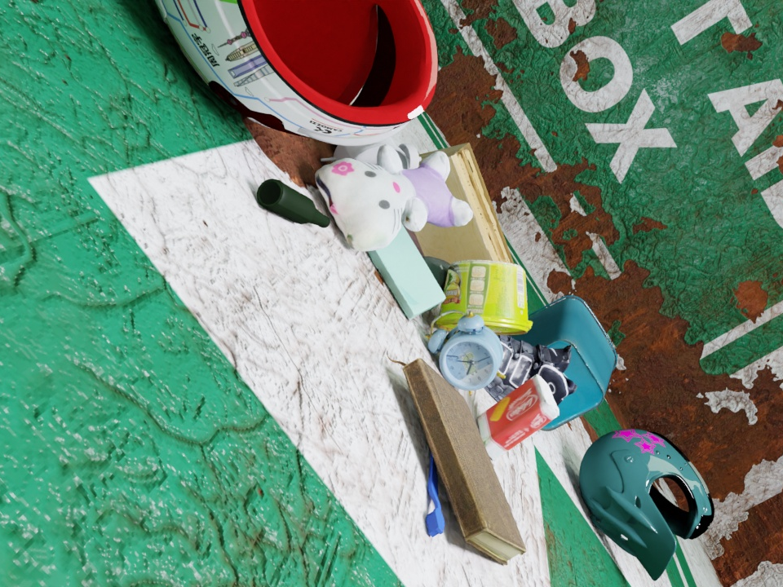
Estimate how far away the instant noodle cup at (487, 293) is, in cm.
112.7
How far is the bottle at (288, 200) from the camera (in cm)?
82.2
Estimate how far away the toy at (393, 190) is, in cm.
100.9
